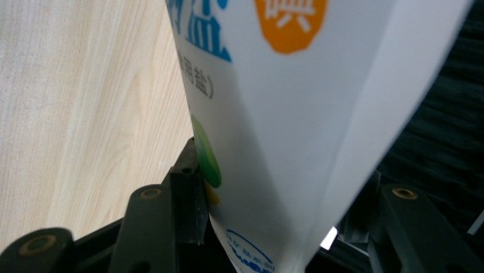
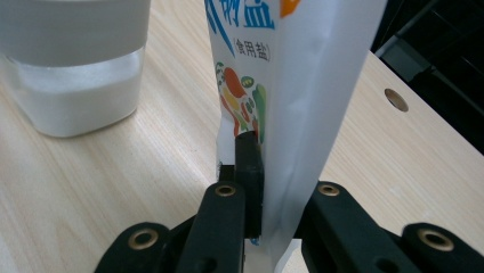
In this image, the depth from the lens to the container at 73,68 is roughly 12 cm.
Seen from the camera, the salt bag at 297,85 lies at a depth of 5 cm.
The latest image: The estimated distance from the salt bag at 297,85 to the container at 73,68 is 12 cm.
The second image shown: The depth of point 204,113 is 23 cm.
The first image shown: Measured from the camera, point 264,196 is 7 cm away.
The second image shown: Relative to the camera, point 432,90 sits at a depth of 103 cm.
